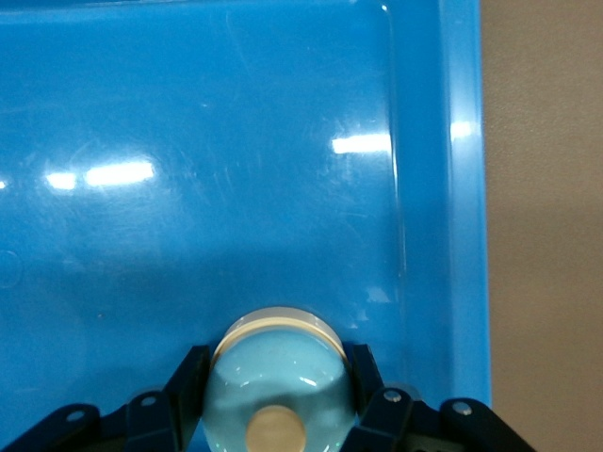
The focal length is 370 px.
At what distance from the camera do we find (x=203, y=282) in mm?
158

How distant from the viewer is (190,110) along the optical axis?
0.154 metres

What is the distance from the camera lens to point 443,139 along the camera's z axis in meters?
0.129

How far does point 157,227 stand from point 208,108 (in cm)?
5.5

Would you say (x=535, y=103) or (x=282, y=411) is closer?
(x=282, y=411)

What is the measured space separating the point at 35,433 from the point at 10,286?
0.088 metres

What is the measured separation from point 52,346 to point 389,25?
0.201 m

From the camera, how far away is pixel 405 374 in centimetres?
15.8

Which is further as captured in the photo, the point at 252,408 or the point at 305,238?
the point at 305,238

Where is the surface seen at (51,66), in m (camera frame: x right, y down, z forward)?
(-0.106, -0.068, 0.152)

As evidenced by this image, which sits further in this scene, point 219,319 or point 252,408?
point 219,319

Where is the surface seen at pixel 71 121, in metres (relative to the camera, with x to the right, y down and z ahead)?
(-0.099, -0.045, 0.154)

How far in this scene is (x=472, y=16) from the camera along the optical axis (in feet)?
0.413

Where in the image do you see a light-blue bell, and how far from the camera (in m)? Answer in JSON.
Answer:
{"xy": [280, 381], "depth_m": 0.126}

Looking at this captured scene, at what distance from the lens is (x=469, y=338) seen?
13.2 cm

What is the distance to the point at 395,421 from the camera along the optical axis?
0.326 ft

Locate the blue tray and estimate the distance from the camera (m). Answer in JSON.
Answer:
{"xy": [462, 188], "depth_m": 0.129}

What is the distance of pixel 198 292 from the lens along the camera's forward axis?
0.520 feet

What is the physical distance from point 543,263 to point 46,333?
0.223 metres
